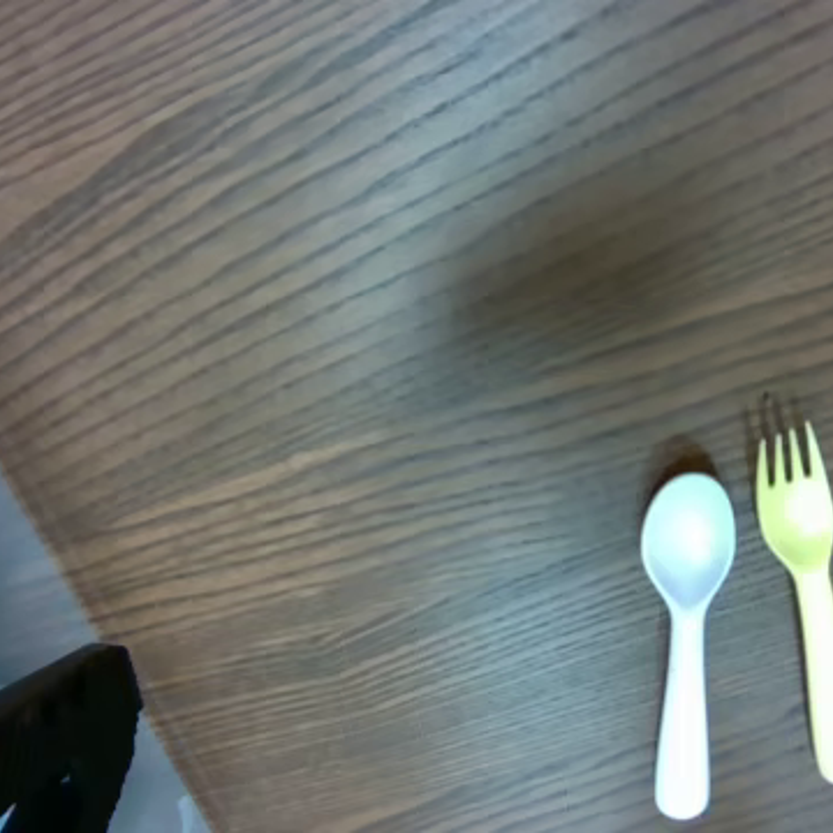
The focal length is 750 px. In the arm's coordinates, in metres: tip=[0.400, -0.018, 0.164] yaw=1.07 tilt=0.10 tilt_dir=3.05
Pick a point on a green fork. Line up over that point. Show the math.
Green fork: at (794, 498)
Where the gripper would land: (504, 349)
Offset right in the picture: about 0.101 m
Offset up in the picture: about -0.049 m
Picture right, in the arm's axes = (cos(yaw), sin(yaw)) = (cos(1.07), sin(1.07)) = (0.480, 0.877)
Picture up, in the arm's axes = (-sin(yaw), cos(yaw)) = (-0.877, 0.480)
Move = offset right * picture right + offset up * picture up = 0.101 * (0.480, 0.877) + (-0.049) * (-0.877, 0.480) = (0.091, 0.065) m
Goal = tip + move = (0.400, -0.018) + (0.091, 0.065) = (0.491, 0.047) m
Length of the move = sqrt(0.091^2 + 0.065^2) = 0.112 m
Lined up before the move (within 0.02 m)? 0.112 >= 0.02, so no
